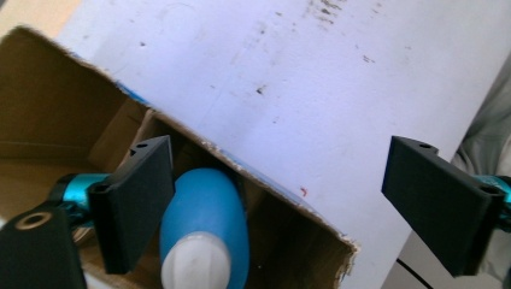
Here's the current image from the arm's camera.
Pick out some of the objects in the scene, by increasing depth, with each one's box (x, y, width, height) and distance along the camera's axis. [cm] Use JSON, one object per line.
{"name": "blue bottle", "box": [160, 169, 89, 120], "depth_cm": 13.2}
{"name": "brown cardboard box", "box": [0, 28, 356, 260], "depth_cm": 23.5}

